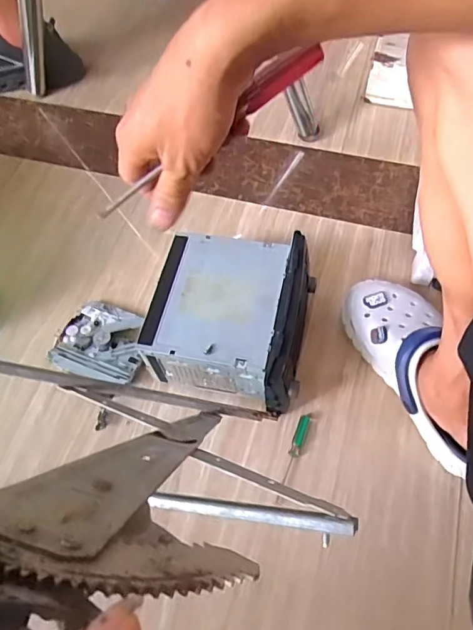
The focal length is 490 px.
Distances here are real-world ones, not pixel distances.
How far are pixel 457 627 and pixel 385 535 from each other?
10.6 cm

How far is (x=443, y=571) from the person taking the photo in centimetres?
52.9

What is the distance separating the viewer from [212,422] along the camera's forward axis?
1.800ft

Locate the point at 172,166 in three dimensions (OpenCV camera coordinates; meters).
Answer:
(-0.042, -0.099, 0.326)

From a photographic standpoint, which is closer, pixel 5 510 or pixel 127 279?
pixel 5 510

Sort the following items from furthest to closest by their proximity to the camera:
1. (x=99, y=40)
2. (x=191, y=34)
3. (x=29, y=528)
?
1. (x=99, y=40)
2. (x=191, y=34)
3. (x=29, y=528)

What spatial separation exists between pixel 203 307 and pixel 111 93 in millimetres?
552

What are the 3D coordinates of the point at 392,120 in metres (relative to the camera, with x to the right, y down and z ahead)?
(0.274, -0.342, 0.854)

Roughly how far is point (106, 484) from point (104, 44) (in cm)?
95.2

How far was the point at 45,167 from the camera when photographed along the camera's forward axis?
0.817m

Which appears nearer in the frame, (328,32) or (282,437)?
(328,32)

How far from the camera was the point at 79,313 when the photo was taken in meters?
0.681

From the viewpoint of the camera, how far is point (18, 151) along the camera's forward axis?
2.762 ft

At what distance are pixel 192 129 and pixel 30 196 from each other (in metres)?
0.595

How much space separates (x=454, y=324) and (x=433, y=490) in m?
0.222

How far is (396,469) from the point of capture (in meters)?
0.587

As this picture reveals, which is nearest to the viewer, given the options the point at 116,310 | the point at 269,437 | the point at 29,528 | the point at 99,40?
the point at 29,528

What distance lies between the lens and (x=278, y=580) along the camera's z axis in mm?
531

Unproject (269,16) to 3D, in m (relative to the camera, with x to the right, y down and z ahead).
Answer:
(0.018, -0.162, 0.263)

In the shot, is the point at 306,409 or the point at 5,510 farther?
the point at 306,409

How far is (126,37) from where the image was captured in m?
0.967

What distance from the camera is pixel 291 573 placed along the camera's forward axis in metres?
0.535

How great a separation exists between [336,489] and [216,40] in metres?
0.488
